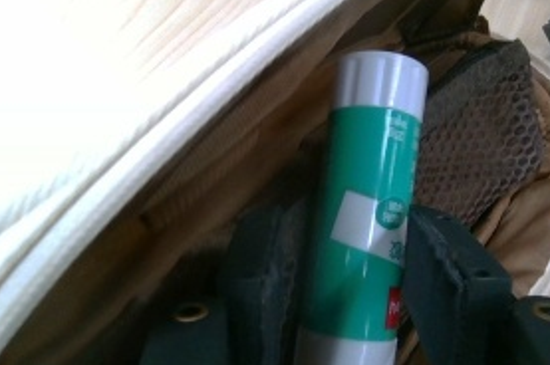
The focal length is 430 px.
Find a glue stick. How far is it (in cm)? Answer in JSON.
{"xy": [344, 362], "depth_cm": 9.4}
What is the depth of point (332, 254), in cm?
9.8
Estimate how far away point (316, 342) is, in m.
0.10
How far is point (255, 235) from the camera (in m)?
0.09
